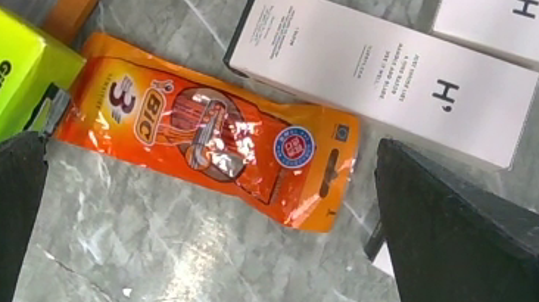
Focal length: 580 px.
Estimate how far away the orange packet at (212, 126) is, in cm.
34.9
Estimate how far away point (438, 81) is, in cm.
32.0
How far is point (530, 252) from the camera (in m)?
0.077
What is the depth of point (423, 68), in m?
0.322
